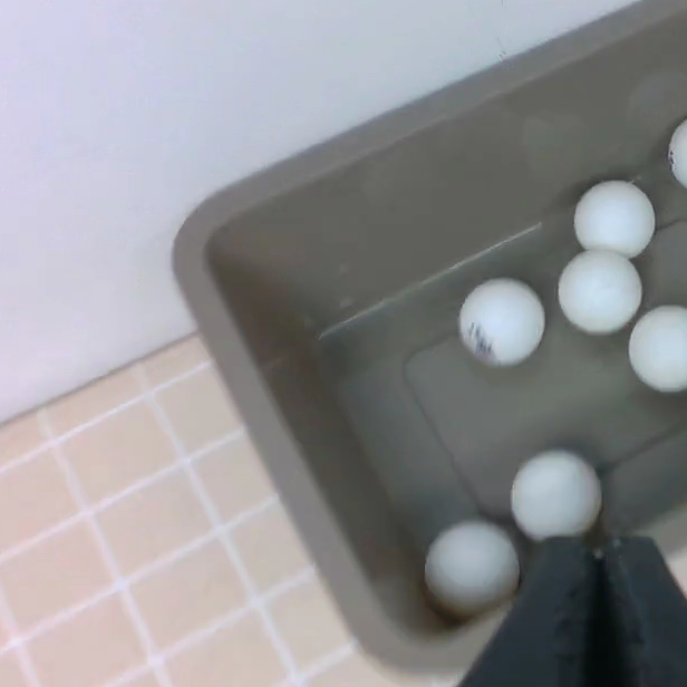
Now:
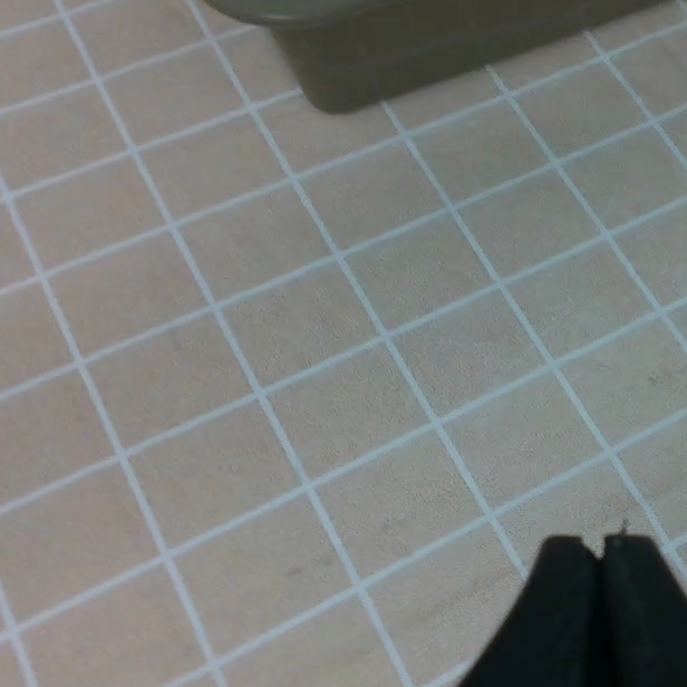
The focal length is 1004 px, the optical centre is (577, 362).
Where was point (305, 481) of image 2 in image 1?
out of view
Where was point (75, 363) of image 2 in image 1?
out of view
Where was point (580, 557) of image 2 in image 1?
on the gripper
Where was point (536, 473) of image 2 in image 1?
out of view
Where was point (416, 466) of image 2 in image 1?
out of view
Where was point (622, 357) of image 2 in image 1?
out of view
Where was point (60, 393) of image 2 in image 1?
out of view
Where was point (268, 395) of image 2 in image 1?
out of view
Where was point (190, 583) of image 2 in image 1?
out of view
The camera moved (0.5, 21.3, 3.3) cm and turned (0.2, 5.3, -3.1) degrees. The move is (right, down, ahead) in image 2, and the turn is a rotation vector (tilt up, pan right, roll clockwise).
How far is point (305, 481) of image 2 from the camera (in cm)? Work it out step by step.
Same point in image 1: out of view, so can't triangulate
Depth ≈ 34.0 cm
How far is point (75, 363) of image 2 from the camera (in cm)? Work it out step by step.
Same point in image 1: out of view, so can't triangulate
Depth ≈ 35.0 cm
